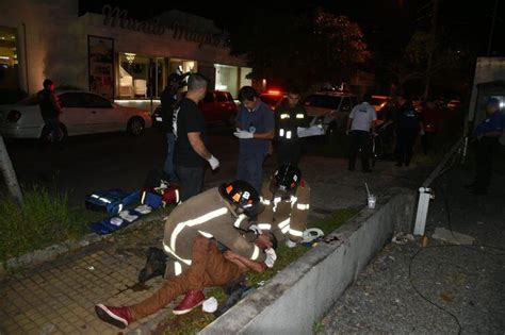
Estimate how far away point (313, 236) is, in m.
4.809
